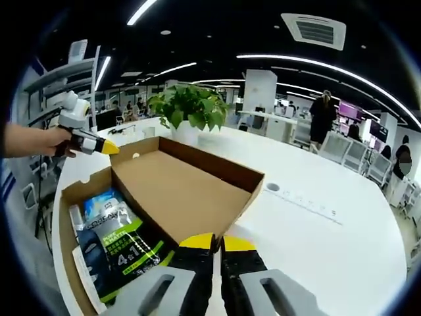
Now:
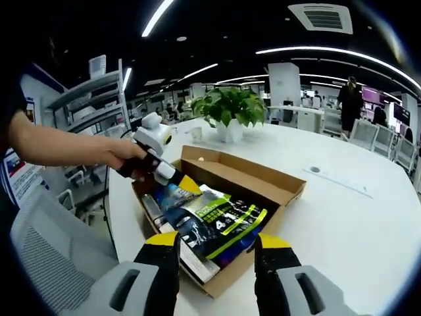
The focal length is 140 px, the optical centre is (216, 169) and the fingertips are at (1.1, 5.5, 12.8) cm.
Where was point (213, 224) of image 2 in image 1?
[116, 258]
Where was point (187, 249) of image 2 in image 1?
[90, 281]
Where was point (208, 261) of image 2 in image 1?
[102, 303]
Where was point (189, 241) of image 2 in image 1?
[91, 273]
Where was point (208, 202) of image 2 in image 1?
[118, 227]
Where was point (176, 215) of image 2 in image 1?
[87, 239]
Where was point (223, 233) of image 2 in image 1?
[123, 272]
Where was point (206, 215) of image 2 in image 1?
[111, 245]
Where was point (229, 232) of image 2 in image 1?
[128, 274]
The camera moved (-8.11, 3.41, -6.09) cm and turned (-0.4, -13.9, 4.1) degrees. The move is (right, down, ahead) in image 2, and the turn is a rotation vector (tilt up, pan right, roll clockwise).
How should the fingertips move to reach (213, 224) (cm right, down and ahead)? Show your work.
In image 1: (116, 258)
Lens distortion: too large to triangulate
Estimated depth: about 19.6 cm
Right of the camera: about -0.4 cm
Down from the camera: about 8.2 cm
Offset = (right, down, depth) - fingertips = (-0.4, 8.2, 19.6) - (1.1, 5.5, 12.8) = (-1.5, 2.7, 6.8) cm
Between the fingers? no
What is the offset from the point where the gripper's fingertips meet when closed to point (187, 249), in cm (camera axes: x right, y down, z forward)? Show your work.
In image 1: (90, 281)
Lens distortion: too large to triangulate
Estimated depth: about 16.1 cm
Right of the camera: about -4.0 cm
Down from the camera: about 10.6 cm
Offset = (right, down, depth) - fingertips = (-4.0, 10.6, 16.1) - (1.1, 5.5, 12.8) = (-5.1, 5.1, 3.3) cm
Between the fingers? no
